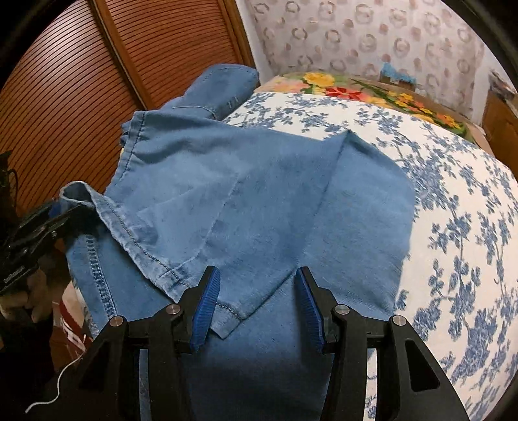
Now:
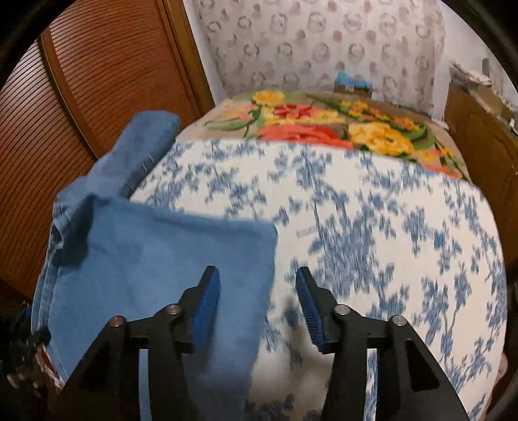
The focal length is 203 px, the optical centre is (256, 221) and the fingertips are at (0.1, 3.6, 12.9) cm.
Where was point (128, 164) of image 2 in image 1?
[211, 100]
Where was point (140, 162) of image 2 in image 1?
[226, 100]
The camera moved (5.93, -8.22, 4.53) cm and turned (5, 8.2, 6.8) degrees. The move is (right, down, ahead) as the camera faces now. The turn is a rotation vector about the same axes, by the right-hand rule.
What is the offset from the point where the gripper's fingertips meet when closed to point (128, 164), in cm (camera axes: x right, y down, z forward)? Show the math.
In image 1: (211, 100)
Lens distortion: too large to triangulate
Depth by eye ≈ 25.5 cm
Right of the camera ≈ -19.5 cm
Down from the camera ≈ -8.6 cm
From the fingertips = (right, down, depth) − fingertips = (-19.5, -8.6, 25.5) − (0.1, 3.6, 12.9) = (-19.6, -12.2, 12.6) cm
Between the fingers? no
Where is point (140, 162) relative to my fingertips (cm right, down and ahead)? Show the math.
In image 1: (226, 100)
Lens distortion: too large to triangulate
Depth by eye ≈ 26.7 cm
Right of the camera ≈ -17.8 cm
Down from the camera ≈ -9.0 cm
From the fingertips = (right, down, depth) − fingertips = (-17.8, -9.0, 26.7) − (0.1, 3.6, 12.9) = (-17.9, -12.6, 13.8) cm
Between the fingers? no
